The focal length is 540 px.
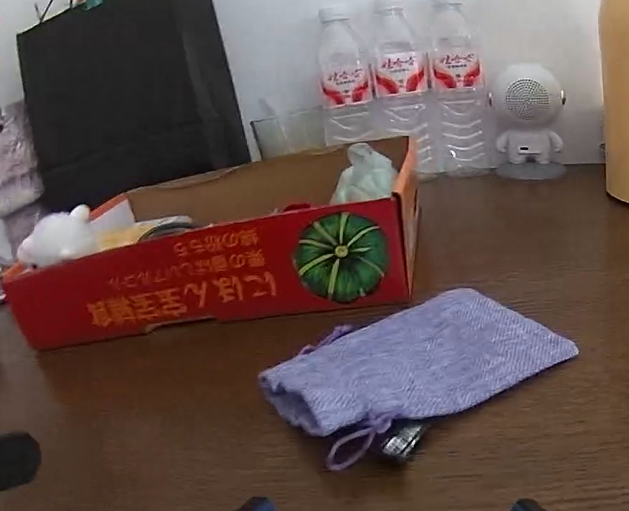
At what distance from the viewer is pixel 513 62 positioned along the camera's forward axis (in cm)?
58.1

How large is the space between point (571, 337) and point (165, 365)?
242 millimetres

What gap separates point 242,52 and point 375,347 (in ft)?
1.644

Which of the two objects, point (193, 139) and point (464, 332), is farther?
point (193, 139)

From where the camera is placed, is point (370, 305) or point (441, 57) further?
point (441, 57)

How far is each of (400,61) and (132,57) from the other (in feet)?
0.977

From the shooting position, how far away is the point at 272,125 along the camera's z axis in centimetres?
62.4

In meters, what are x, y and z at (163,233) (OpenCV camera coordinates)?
(-0.123, -0.022, 0.426)

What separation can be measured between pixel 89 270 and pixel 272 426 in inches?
7.79

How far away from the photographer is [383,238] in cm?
31.4

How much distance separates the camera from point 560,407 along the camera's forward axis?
0.680 feet

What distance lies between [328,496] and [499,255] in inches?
9.43

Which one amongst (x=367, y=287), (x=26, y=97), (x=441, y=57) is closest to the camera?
(x=367, y=287)

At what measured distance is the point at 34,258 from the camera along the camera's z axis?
37.0 cm

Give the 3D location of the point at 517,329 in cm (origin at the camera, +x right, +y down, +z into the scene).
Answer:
(10.3, 3.6, 25.7)

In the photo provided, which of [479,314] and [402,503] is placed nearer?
[402,503]

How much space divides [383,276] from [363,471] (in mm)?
144

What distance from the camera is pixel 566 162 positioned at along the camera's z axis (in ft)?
1.982

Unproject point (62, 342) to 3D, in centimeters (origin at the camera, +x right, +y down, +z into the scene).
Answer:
(-20.6, 5.9, 39.8)

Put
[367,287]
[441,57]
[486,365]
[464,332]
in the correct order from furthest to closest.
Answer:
[441,57] → [367,287] → [464,332] → [486,365]

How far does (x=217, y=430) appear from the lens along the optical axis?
0.822 feet

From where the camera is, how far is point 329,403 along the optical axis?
8.10 inches

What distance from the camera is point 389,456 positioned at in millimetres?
197
